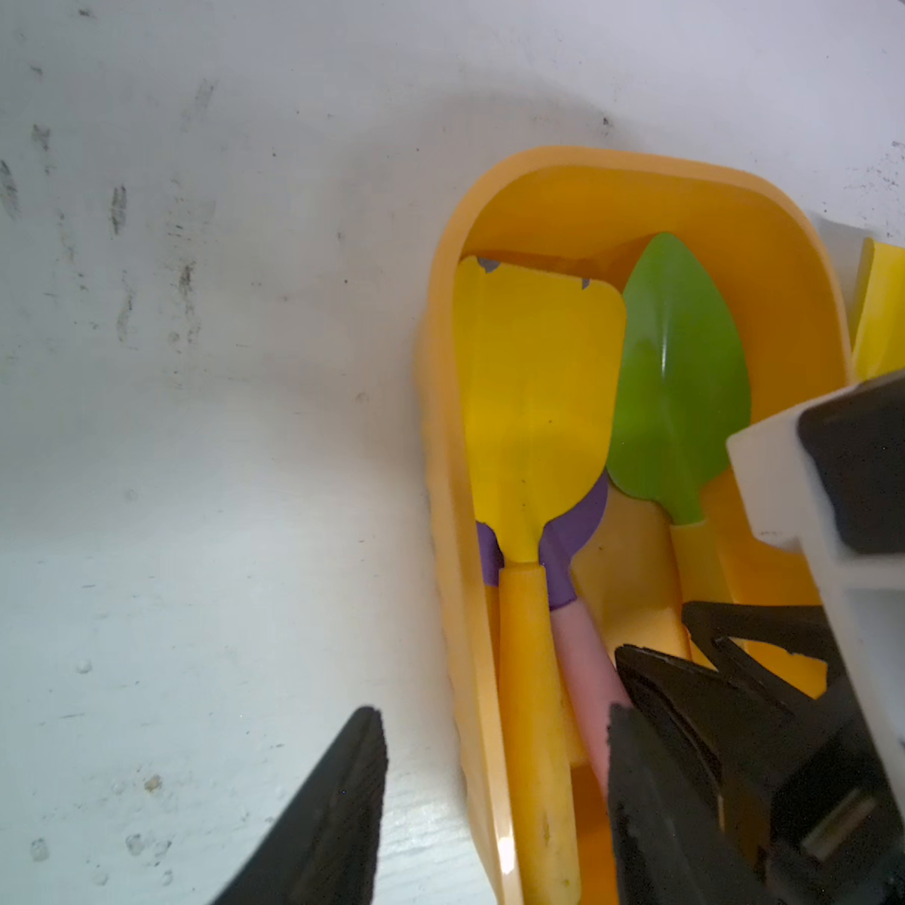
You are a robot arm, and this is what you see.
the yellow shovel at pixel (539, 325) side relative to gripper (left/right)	right
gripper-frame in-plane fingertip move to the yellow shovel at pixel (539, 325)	right: 1.2 centimetres / up: 4.2 centimetres
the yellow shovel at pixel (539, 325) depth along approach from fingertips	11.9 centimetres
